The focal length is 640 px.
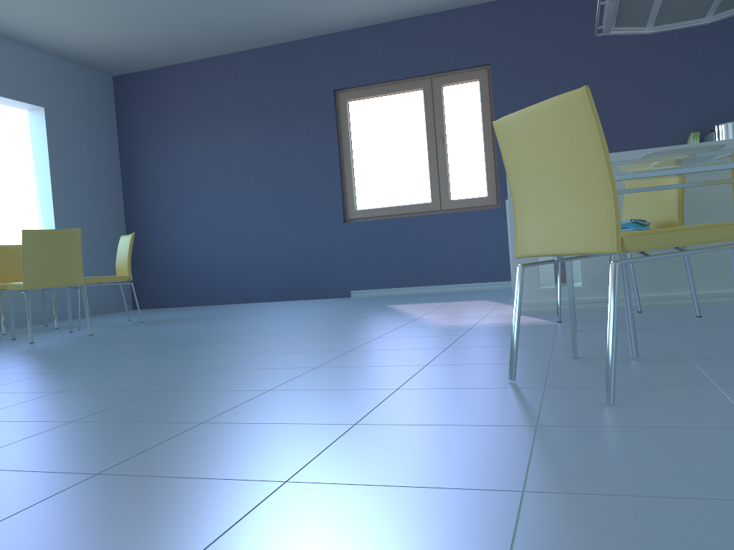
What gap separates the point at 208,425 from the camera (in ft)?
4.89

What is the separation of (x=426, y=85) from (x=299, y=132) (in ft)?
4.26

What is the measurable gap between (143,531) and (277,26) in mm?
5493

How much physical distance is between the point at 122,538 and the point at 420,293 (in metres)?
5.02

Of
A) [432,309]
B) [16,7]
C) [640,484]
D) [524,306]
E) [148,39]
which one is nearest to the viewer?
[640,484]

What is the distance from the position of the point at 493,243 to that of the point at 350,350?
3.35 meters

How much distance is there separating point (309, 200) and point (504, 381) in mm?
4620

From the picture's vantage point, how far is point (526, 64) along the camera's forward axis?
545cm

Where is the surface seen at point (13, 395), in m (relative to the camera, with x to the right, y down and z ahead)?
(-1.17, 0.40, 2.10)

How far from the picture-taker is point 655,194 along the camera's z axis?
112 inches

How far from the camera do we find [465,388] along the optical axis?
5.50ft

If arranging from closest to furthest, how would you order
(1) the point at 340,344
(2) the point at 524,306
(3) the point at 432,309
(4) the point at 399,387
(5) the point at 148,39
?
1. (4) the point at 399,387
2. (1) the point at 340,344
3. (2) the point at 524,306
4. (3) the point at 432,309
5. (5) the point at 148,39

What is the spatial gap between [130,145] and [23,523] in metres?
6.35

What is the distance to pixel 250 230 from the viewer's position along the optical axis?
635cm

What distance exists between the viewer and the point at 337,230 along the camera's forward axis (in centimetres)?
606

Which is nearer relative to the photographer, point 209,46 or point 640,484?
point 640,484

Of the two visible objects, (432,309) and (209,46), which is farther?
(209,46)

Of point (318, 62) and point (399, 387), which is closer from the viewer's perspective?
point (399, 387)

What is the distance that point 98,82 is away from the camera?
258 inches

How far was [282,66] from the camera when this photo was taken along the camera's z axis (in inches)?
242

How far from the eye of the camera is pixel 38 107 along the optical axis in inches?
230

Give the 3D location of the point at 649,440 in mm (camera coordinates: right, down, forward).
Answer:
(503, 295, 1130)

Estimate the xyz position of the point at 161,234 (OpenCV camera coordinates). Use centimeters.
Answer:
(-216, -43, 668)
